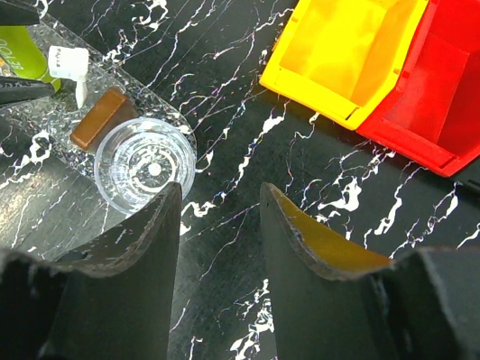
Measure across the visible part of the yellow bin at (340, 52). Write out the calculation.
Physical size ~ 11.9 cm
Edge pixels: (299, 1), (406, 54)
Size in the image = sqrt((406 - 299)**2 + (54 - 1)**2) = 119 px
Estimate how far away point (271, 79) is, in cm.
37.3
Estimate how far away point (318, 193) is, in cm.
40.6
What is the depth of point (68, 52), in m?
0.205
